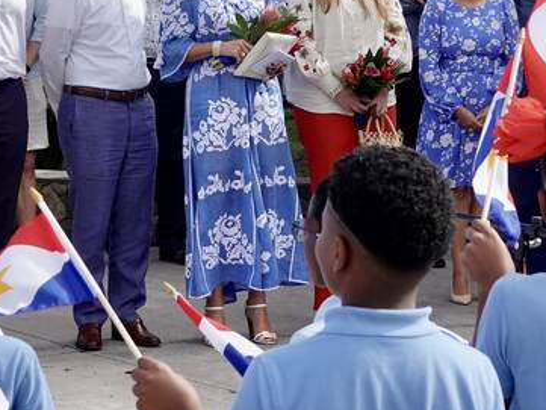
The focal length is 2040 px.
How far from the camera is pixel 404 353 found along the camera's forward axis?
126 inches

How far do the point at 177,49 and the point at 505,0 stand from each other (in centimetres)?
194

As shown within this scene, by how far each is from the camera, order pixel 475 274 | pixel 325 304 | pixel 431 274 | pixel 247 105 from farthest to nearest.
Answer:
pixel 431 274 > pixel 247 105 > pixel 475 274 > pixel 325 304

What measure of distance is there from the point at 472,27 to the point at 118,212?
206 centimetres

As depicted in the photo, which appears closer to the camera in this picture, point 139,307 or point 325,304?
point 325,304

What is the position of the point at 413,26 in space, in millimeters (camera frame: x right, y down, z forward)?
(781, -992, 11297)

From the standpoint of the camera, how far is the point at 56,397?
324 inches

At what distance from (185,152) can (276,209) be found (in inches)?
19.4

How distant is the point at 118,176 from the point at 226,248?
0.58m

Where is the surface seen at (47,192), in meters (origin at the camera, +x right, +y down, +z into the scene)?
(-1.32, -0.07, 12.01)

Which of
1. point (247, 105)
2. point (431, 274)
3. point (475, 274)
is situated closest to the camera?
point (475, 274)

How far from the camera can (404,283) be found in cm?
325

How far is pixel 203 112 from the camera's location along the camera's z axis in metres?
9.14

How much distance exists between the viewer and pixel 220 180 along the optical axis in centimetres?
920

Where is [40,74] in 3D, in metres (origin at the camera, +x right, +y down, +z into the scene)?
(-1.16, -0.65, 10.25)

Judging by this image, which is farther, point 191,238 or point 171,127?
point 171,127

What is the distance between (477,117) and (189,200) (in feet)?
5.35

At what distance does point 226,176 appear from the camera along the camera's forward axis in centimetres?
921

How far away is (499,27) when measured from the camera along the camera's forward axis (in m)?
10.0

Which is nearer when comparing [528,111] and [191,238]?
[528,111]

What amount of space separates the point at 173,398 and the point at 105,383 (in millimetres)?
5202

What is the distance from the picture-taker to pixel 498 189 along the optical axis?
5.36 meters

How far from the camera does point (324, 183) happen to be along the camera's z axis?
3.44m
